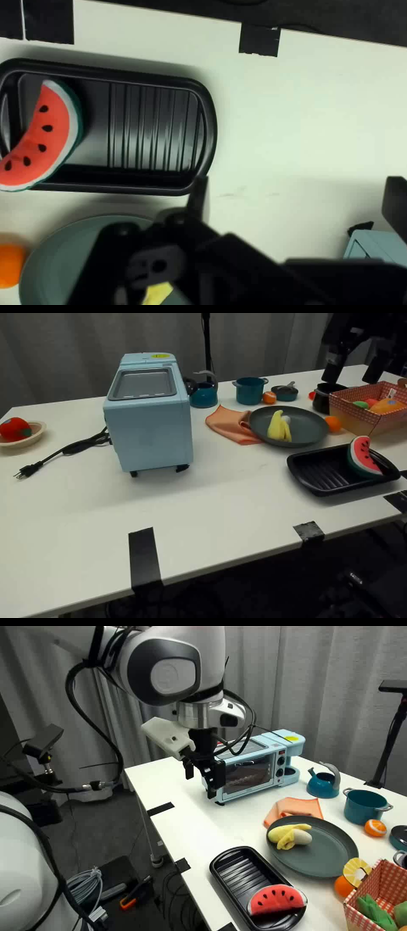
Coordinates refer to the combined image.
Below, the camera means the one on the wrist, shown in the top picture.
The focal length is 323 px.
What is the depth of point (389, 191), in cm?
15.3
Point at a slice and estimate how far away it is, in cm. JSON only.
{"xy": [43, 140], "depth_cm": 34.5}
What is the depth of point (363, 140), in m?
0.464
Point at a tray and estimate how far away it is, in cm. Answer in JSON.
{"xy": [151, 125], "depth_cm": 40.5}
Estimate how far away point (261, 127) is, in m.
0.433
